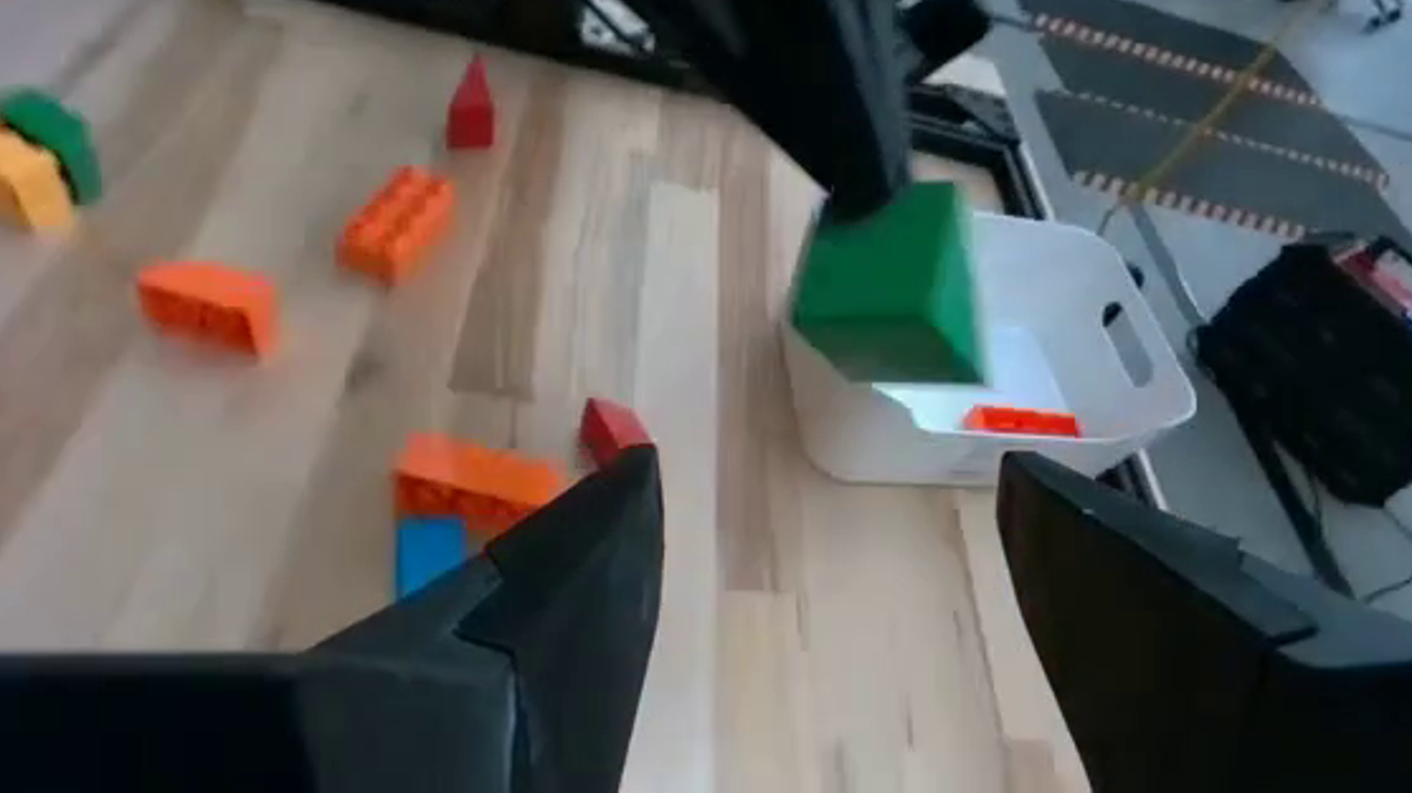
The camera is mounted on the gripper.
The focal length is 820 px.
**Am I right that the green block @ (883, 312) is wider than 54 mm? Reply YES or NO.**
NO

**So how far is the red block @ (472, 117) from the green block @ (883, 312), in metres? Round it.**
approx. 0.41 m

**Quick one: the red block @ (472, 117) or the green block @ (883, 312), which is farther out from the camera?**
the red block

